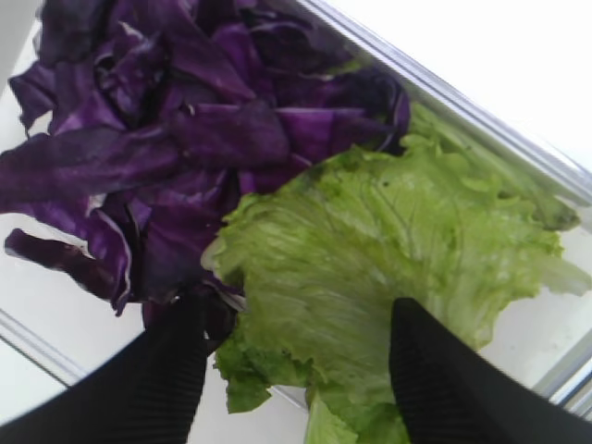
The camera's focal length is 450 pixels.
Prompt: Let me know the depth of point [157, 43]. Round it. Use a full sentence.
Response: The camera sees point [157, 43] at a depth of 13 centimeters.

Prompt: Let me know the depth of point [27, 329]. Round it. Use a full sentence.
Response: The camera sees point [27, 329] at a depth of 20 centimeters.

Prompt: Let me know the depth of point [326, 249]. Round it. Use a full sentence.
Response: The camera sees point [326, 249] at a depth of 13 centimeters.

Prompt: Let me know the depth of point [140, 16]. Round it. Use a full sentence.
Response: The camera sees point [140, 16] at a depth of 13 centimeters.

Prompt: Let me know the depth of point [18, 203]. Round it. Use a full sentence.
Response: The camera sees point [18, 203] at a depth of 17 centimeters.

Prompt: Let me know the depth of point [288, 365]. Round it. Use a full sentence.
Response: The camera sees point [288, 365] at a depth of 17 centimeters.

